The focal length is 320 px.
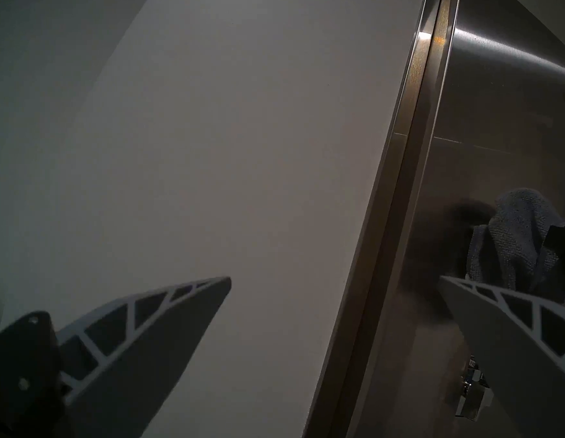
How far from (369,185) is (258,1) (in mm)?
230

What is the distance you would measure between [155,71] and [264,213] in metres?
0.165

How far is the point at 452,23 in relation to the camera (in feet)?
1.004

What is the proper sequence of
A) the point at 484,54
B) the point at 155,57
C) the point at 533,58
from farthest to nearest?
1. the point at 533,58
2. the point at 484,54
3. the point at 155,57

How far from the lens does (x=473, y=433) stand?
10.81 inches

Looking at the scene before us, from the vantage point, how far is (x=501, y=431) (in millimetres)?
284

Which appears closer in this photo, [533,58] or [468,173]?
[468,173]

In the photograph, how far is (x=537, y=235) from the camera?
230 millimetres

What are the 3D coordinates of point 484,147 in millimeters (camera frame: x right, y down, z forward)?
(216, -75, 300)

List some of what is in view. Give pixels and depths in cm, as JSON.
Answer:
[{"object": "steel panel", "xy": [502, 97], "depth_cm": 31.4}]

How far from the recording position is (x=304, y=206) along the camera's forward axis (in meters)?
0.304

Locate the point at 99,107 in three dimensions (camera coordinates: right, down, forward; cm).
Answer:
(-16.2, -9.5, 26.9)

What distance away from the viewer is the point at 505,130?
31.1cm

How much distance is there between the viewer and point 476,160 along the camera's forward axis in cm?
29.6

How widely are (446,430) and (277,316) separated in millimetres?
197

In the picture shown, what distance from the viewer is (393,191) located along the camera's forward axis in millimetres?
308

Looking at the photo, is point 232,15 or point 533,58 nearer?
point 232,15

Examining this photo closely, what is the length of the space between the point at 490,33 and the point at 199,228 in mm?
408
